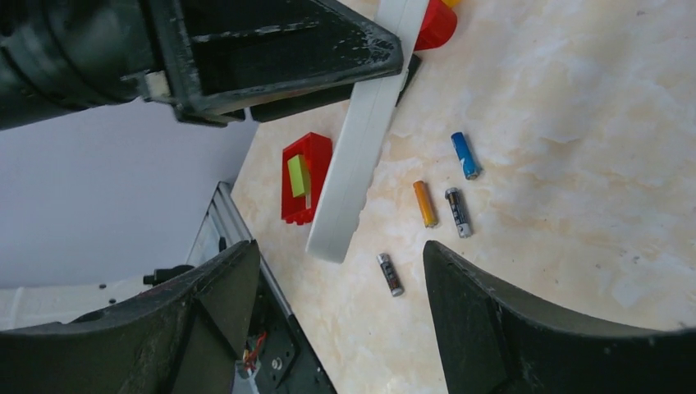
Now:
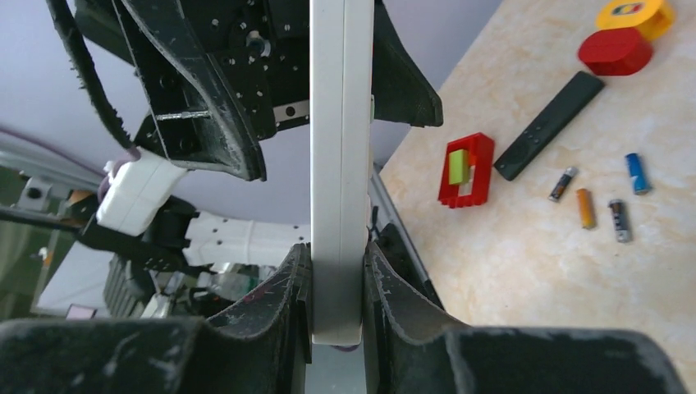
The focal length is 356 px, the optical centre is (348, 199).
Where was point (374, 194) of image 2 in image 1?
[228, 219]
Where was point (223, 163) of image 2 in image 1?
moved
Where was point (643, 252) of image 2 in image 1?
[486, 245]
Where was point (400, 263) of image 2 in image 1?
[259, 300]
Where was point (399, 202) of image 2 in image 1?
[252, 225]
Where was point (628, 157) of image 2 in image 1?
[453, 137]
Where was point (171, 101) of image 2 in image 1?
moved
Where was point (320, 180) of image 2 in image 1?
moved
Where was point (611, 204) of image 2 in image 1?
[448, 195]
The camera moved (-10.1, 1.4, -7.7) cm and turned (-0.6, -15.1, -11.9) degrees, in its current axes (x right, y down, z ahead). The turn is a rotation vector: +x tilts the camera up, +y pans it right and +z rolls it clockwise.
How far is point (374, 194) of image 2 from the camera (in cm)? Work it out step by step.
Same point in image 1: (228, 219)
Lens distortion: small
Without the rotation = (228, 219) rotated by (0.6, 15.1, 11.9) degrees = (324, 200)
Parallax in x = 324 − 374 = -50 px
Pixels from centre = 324 − 348 = -24 px
Depth = (focal length × move right − pixels from centre × move ahead) / parallax = (356 × (-10.1) − (-24) × (-7.7)) / (-50) = (-3595.6 − 184.8) / (-50) = -3780.4 / (-50) = 75.6 cm
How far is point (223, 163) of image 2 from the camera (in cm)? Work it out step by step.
Same point in image 1: it moved, so can't triangulate
Depth ≈ 15.2 cm
